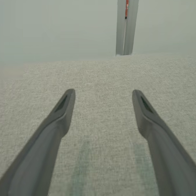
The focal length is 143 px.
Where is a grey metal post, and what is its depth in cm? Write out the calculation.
Pixel: (126, 21)
Endpoints: (116, 20), (136, 21)
Apparent size = sqrt((136 - 116)**2 + (21 - 20)**2) = 20 px
Actual size ~ 7.8 cm
Depth = focal length * actual size / apparent size = 143 * 7.8 / 20 = 55.8 cm
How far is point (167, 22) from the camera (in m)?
0.571
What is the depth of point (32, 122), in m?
0.159
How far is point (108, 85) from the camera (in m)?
0.212
